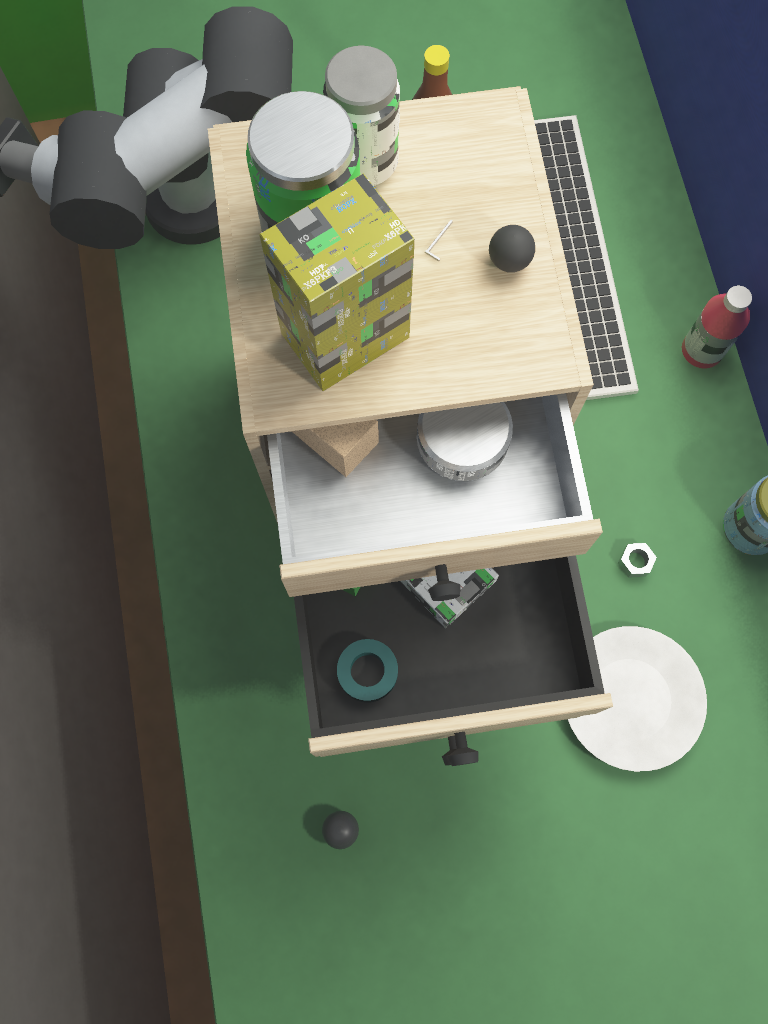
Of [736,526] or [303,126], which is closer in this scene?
[303,126]

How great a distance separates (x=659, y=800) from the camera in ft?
3.87

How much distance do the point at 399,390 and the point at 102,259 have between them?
5.166 ft

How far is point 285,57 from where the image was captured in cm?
115.1

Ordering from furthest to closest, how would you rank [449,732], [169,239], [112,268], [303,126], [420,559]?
[112,268] → [169,239] → [449,732] → [420,559] → [303,126]

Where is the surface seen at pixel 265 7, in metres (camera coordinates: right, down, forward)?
(-0.179, -0.764, 1.503)

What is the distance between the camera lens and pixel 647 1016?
1.11m

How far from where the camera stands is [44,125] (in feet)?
7.55

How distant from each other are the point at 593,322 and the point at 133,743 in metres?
1.16

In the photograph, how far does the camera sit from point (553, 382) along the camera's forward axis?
83.9cm

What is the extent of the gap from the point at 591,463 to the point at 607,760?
0.38m

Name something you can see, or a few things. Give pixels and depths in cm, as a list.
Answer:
- ball [340, 829]: 112.9 cm

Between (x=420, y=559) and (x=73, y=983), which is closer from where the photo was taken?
(x=420, y=559)

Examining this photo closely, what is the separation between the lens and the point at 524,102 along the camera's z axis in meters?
0.92

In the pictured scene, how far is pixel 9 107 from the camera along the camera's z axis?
182.5cm

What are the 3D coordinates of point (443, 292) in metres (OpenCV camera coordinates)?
(0.052, -0.191, 0.862)

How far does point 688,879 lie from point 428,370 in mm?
705

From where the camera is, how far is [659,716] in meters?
1.20
